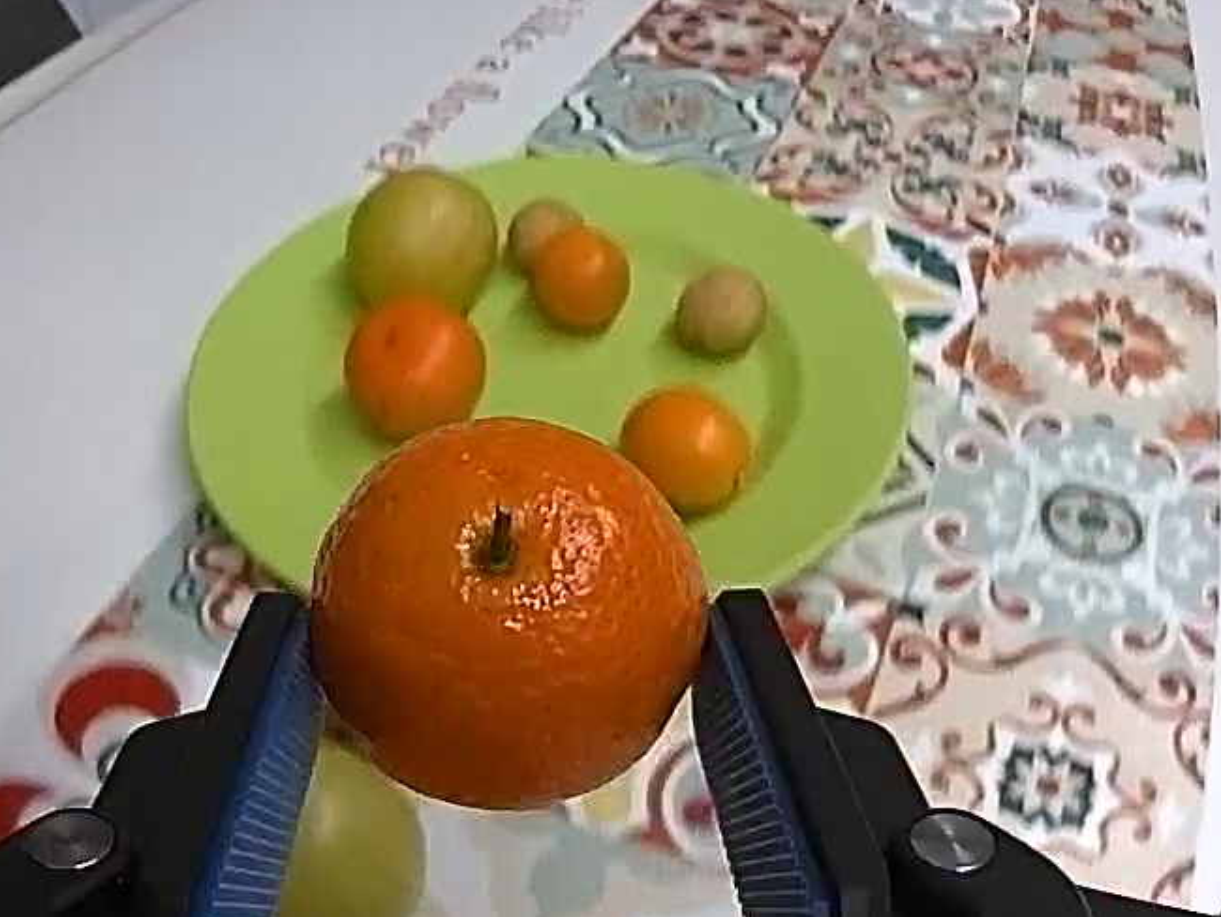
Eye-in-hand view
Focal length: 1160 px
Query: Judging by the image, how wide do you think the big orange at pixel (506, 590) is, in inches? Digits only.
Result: 1.5
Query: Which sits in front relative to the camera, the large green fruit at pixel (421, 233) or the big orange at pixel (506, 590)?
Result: big orange
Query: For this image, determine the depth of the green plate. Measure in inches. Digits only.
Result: 13.1
